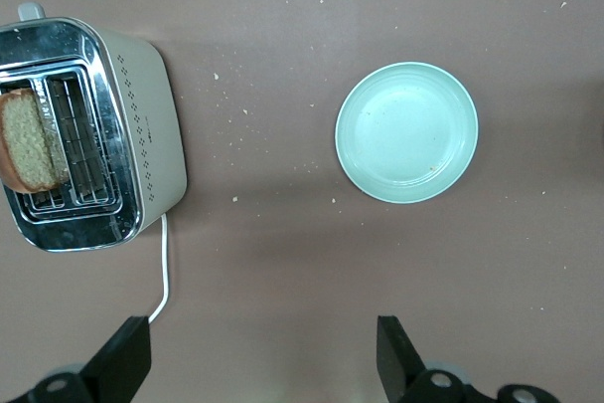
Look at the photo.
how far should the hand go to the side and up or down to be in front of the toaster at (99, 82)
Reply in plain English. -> Jog 7.2 in to the left and 5.5 in up.
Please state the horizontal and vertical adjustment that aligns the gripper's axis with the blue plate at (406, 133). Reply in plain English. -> To center the blue plate at (406, 133) on the tool axis, the gripper moves 7.0 in to the right and 3.6 in up.
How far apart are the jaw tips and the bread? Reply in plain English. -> About 13.7 in.
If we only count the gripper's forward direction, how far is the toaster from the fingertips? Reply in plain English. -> 9.4 in.
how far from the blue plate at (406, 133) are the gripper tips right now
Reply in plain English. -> Approximately 17.6 in.
